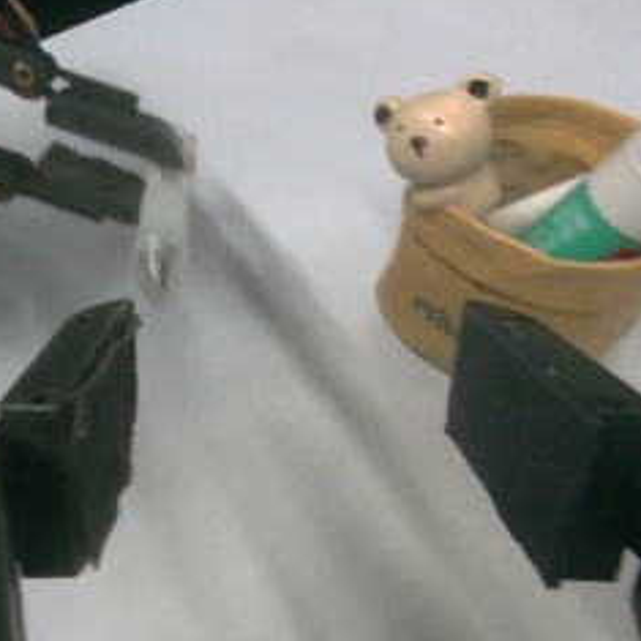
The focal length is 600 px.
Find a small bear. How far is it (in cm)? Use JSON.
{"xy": [435, 124], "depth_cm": 15.1}
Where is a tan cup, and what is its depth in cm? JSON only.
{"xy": [456, 265], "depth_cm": 17.2}
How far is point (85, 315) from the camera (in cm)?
9.4
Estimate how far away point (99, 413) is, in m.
0.078
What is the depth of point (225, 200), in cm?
29.6
